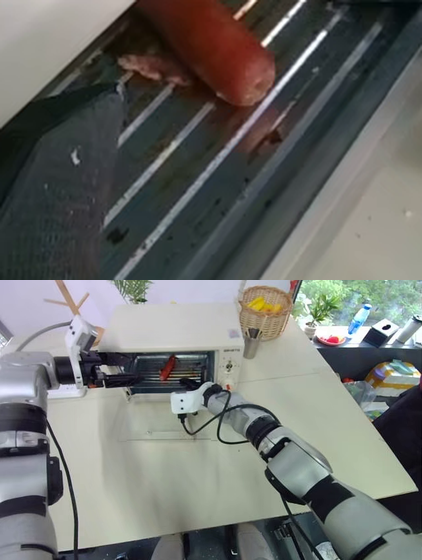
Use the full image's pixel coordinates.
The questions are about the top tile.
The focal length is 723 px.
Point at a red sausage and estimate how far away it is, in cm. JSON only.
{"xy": [202, 36], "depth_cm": 20.5}
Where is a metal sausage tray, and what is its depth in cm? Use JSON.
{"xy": [249, 215], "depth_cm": 18.5}
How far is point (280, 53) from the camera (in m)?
0.219
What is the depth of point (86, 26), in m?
0.085
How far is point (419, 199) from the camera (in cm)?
26.1
